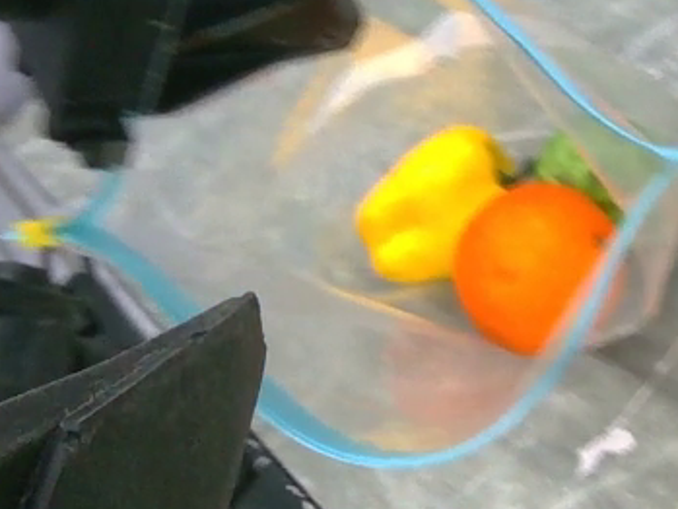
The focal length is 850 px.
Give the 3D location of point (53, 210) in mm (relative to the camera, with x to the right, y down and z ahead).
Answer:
(-194, -32, 639)

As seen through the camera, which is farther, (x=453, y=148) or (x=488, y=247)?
(x=453, y=148)

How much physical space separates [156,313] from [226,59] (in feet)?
1.138

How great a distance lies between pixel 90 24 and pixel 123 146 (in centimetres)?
3.2

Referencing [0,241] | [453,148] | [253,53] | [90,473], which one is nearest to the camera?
[90,473]

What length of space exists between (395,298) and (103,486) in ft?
1.272

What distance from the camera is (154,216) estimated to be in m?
0.593

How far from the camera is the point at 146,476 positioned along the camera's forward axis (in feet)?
0.366

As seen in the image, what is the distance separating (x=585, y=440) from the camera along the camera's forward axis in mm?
406

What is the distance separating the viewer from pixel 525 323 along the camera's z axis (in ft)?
1.118

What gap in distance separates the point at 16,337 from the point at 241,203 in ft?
0.576

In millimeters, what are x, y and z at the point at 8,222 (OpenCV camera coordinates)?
(-228, -24, 655)

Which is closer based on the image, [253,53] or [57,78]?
[57,78]

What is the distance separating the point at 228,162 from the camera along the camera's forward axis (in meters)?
0.580

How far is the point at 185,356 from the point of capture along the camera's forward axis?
4.84 inches

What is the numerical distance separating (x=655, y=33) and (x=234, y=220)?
28.6cm

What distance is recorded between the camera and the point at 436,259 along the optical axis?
0.431 m

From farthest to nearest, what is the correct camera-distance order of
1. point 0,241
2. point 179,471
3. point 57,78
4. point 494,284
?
point 0,241 → point 494,284 → point 57,78 → point 179,471

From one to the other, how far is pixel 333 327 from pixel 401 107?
5.63 inches

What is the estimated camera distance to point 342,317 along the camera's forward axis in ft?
1.632

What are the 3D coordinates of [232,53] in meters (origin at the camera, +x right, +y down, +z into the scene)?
(-0.028, -0.055, 0.236)

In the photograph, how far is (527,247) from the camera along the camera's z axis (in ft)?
1.131

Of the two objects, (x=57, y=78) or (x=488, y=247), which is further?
(x=488, y=247)
